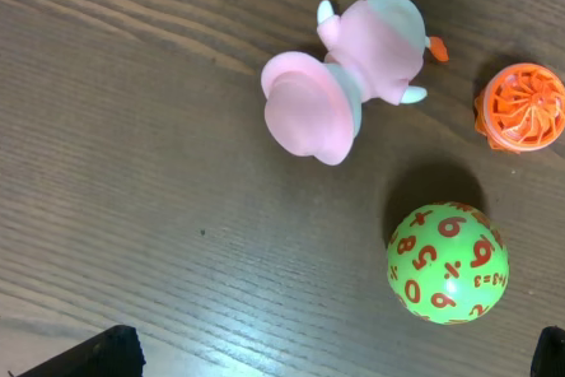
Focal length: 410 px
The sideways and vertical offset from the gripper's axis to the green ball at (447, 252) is 5.8 cm right and 3.8 cm down.
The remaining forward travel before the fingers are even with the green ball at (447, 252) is 10.0 cm.
